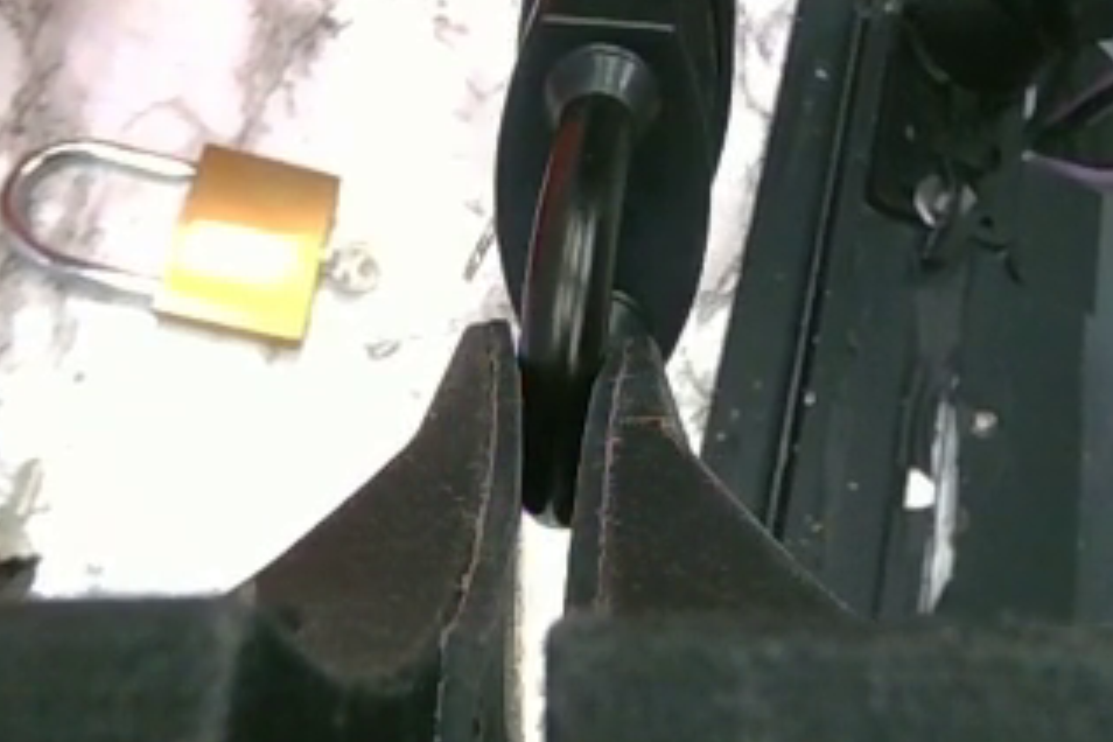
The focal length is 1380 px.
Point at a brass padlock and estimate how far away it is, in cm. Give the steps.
Location: (250, 250)
Edge pixels: (5, 191), (375, 270)
Size in the image = √((375 − 5)² + (270 − 191)²) = 378 px
Actual size ≈ 12.9 cm
Distance from the camera = focal length × actual size ÷ size in the image = 1380 × 12.9 ÷ 378 = 47.1 cm
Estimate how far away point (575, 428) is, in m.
0.112
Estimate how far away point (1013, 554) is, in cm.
53.2
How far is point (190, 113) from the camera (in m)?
0.509
